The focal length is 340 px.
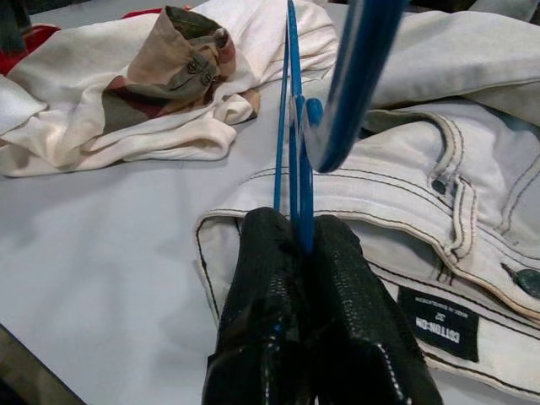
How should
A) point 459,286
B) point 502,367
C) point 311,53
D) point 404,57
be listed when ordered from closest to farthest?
point 502,367 < point 459,286 < point 404,57 < point 311,53

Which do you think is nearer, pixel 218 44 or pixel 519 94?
pixel 519 94

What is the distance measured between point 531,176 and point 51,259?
0.298 m

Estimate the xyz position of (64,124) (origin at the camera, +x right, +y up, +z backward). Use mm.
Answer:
(-159, 59, -268)

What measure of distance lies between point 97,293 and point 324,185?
0.141m

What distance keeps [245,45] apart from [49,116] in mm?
198

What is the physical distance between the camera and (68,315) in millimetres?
187

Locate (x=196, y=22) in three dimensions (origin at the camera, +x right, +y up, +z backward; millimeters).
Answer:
(-61, 151, -291)

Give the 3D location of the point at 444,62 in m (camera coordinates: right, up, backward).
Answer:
(0.106, 0.082, -0.205)

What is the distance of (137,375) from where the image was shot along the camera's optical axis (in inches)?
6.45

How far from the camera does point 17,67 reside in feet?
0.936

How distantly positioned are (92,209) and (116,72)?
145mm

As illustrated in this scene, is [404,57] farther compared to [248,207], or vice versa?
[404,57]

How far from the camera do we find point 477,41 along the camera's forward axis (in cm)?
20.2

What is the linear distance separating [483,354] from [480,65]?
0.508ft

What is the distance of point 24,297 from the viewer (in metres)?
0.195

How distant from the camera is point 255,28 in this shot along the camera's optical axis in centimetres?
37.2

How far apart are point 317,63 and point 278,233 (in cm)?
36.0

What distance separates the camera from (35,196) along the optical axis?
0.252 meters

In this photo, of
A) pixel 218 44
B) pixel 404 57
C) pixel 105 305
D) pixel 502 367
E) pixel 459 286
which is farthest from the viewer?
pixel 218 44

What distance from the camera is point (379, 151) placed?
0.620 feet

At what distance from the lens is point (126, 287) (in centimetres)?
19.7

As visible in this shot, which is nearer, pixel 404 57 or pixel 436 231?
pixel 436 231
